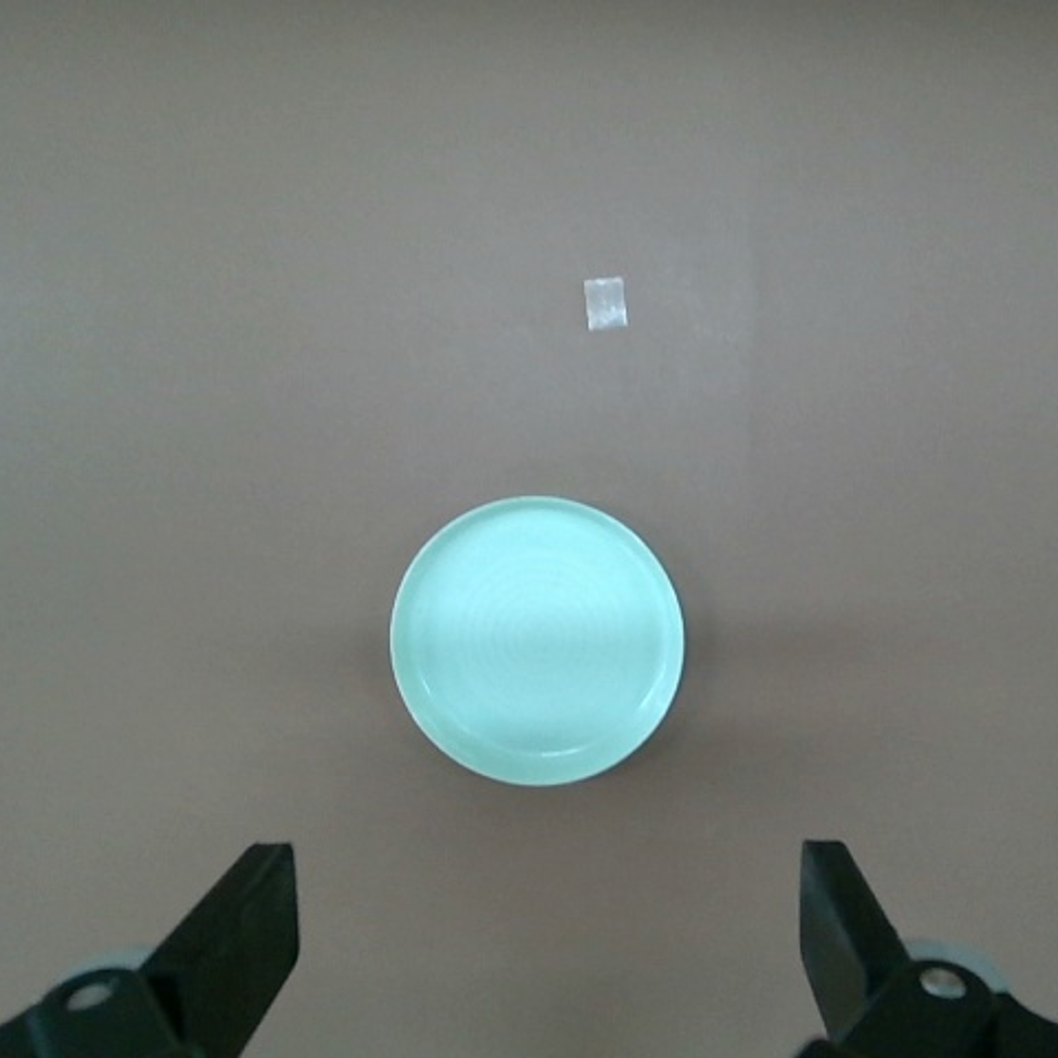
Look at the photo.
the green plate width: 0.185 meters
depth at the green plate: 0.552 meters
